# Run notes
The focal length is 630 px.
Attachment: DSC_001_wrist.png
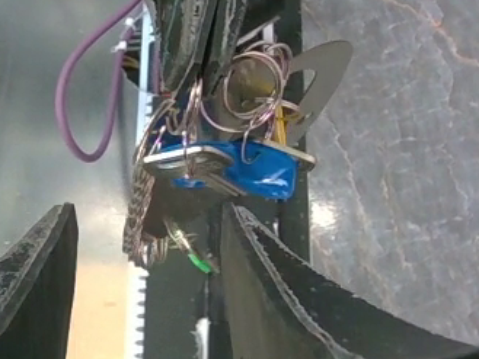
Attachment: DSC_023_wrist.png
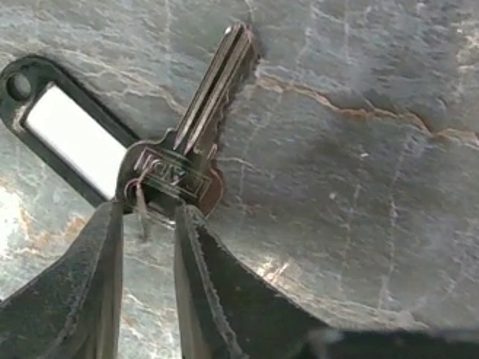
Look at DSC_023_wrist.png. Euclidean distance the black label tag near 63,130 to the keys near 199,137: 36 millimetres
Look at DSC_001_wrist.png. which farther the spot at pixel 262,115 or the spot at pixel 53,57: the spot at pixel 53,57
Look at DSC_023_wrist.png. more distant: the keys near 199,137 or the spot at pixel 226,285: the keys near 199,137
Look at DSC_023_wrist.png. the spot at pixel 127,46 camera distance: 142 millimetres
